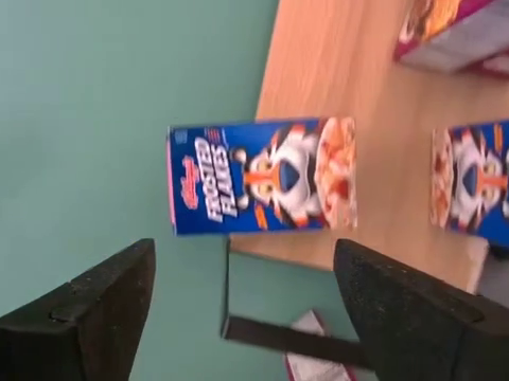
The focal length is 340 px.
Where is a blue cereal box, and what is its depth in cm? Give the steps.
Position in the image: (262, 174)
Opposite edges: (168, 181), (354, 171)
Apparent size = sqrt((354 - 168)**2 + (181 - 171)**2) = 186 px
Real size ~ 11.9 cm
Distance = focal length * real size / apparent size = 340 * 11.9 / 186 = 21.8 cm
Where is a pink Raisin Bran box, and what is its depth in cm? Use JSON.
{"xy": [481, 36], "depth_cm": 18.9}
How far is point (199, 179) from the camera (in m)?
0.220
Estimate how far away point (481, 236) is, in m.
0.205
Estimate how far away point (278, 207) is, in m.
0.219
